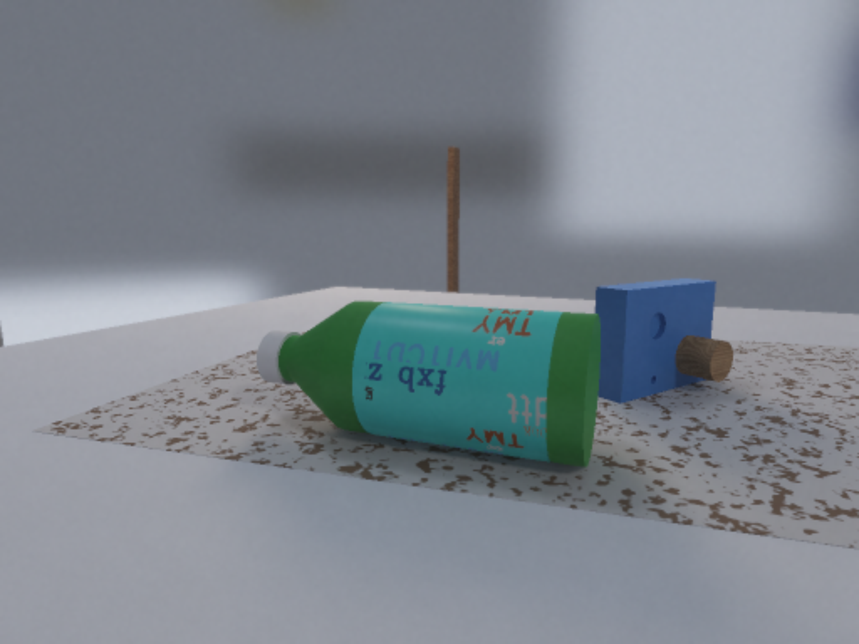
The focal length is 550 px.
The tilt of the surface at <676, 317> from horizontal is 90 deg.
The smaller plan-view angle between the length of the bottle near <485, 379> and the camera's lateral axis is 22 deg.
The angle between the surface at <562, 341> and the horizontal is 40 deg.
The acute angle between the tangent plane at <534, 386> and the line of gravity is 15 deg.
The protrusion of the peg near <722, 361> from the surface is 2.4 centimeters.
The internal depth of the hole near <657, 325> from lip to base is 0.4 centimeters.
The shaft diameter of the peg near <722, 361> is 2.7 centimeters.
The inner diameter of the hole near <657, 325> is 1.7 centimeters.
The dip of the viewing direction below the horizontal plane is 10 deg.
